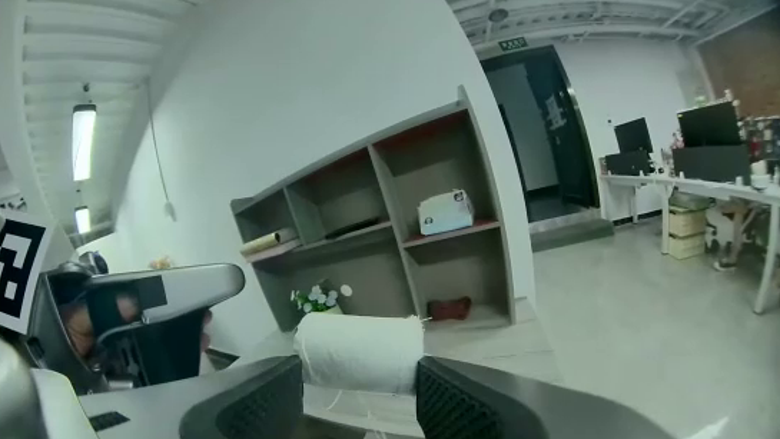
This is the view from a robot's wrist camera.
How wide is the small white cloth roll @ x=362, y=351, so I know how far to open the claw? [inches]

1.1 inches

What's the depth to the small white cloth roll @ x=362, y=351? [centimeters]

7.7 centimeters

